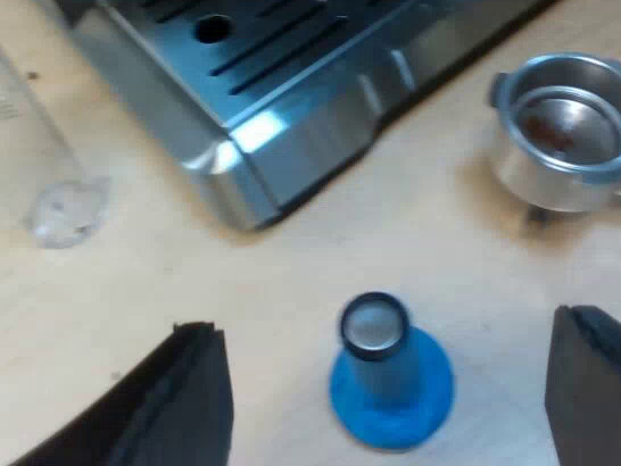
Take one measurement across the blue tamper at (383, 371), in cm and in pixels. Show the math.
True span ≈ 5.0 cm
Endpoints: (334, 362), (453, 384)
Span in the image = sqrt((453 - 334)^2 + (384 - 362)^2) = 121 px
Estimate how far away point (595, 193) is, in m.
0.259
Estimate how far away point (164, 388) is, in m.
0.090
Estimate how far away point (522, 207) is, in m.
0.322
